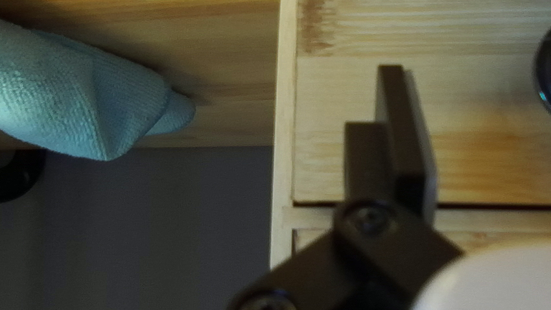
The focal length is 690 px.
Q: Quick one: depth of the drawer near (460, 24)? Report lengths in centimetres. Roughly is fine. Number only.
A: 20
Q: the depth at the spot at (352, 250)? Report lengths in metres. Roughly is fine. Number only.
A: 0.10
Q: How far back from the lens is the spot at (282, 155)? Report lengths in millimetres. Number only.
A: 195
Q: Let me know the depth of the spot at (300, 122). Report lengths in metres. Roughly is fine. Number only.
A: 0.20
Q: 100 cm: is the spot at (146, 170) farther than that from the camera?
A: no
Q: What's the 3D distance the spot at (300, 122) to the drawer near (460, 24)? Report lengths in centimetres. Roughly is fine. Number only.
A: 6
